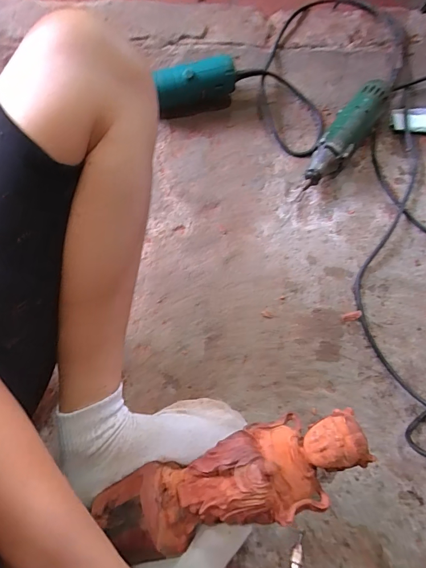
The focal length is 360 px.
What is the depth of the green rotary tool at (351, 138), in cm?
54.6
